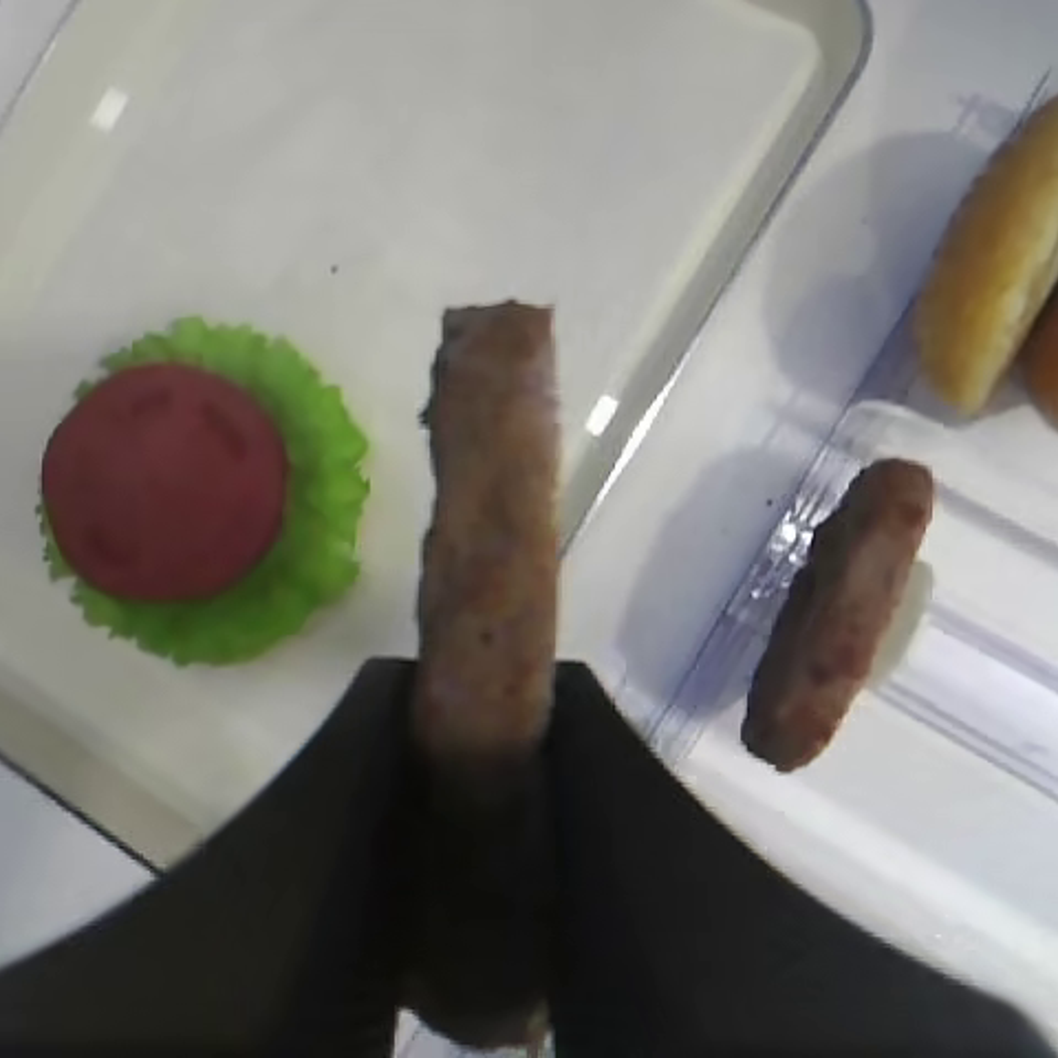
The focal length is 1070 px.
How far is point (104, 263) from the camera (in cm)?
40.0
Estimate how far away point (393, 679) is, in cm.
11.0
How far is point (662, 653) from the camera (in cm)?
35.2
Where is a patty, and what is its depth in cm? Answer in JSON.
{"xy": [164, 479], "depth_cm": 35.6}
